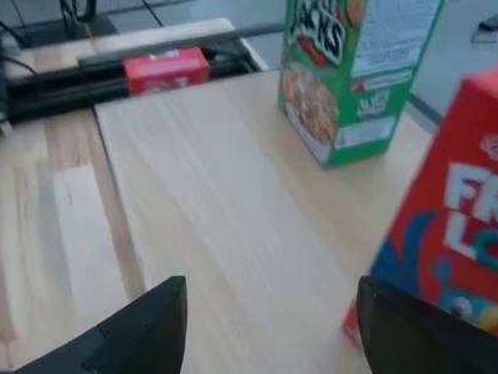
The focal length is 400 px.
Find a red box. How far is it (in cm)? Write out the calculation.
Pixel: (170, 70)
Endpoints: (127, 78), (206, 63)
Apparent size = sqrt((206 - 127)**2 + (78 - 63)**2) = 80 px
Physical size ~ 7.3 cm
Distance from the camera = focal length * physical size / apparent size = 400 * 7.3 / 80 = 36.5 cm
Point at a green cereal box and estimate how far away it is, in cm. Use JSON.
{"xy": [354, 39], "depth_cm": 17.6}
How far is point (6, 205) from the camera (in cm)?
41.2
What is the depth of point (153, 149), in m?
0.246
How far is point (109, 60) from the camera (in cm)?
56.0
